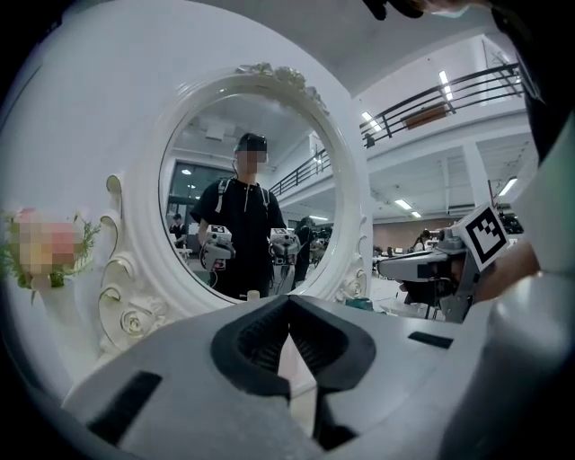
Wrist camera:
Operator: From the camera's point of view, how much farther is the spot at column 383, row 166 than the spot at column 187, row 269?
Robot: 199.2 cm.
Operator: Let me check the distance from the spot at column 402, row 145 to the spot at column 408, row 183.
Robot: 137.5 cm.
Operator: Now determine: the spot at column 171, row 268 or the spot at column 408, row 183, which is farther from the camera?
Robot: The spot at column 408, row 183.
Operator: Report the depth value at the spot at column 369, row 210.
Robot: 52.1 cm.
